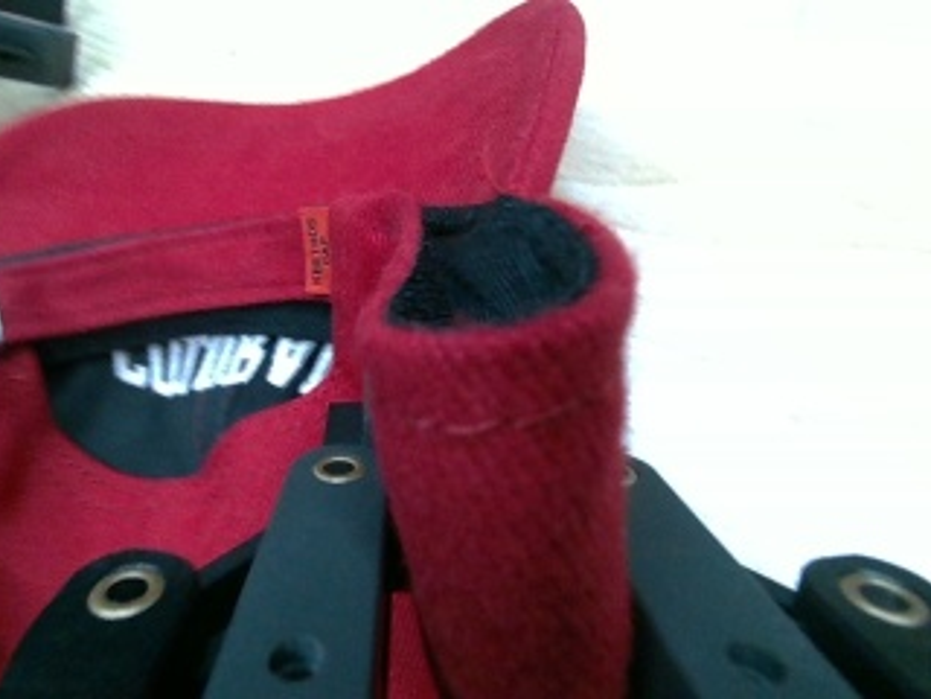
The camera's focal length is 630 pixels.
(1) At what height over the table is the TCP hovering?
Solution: 0.029 metres.
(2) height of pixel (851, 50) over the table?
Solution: 0.000 metres.
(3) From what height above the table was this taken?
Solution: 0.126 metres.
